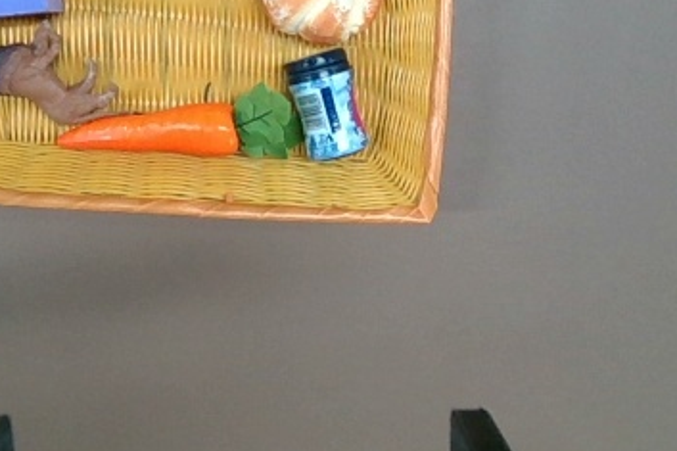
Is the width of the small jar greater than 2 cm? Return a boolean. true
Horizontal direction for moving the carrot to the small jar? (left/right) right
